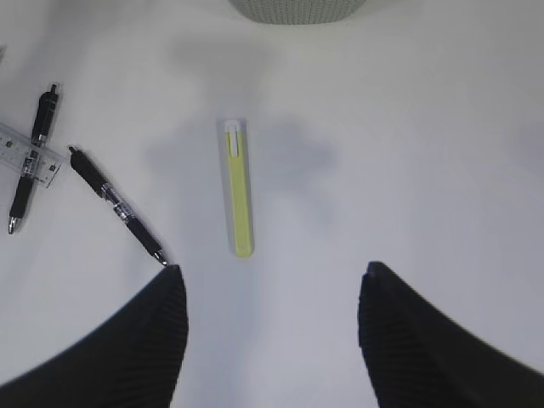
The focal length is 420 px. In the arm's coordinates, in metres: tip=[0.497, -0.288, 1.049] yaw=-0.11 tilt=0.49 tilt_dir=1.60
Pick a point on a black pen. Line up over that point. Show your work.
Black pen: pixel (80, 161)
Going straight down, the gripper lands at: (285, 230)
Error right in the picture ≈ -0.191 m
Error up in the picture ≈ 0.065 m
Picture right, in the arm's axes = (cos(yaw), sin(yaw)) = (cos(-0.11), sin(-0.11)) = (0.994, -0.110)
Picture up, in the arm's axes = (-sin(yaw), cos(yaw)) = (0.110, 0.994)
Move = error right × picture right + error up × picture up = -0.191 × (0.994, -0.110) + 0.065 × (0.110, 0.994) = (-0.183, 0.086) m
Goal = tip + move = (0.497, -0.288) + (-0.183, 0.086) = (0.314, -0.202) m
Length of the move = √((-0.183)² + 0.086²) = 0.202 m
Lined up already (within 0.02 m)? 0.202 ≥ 0.02, so no
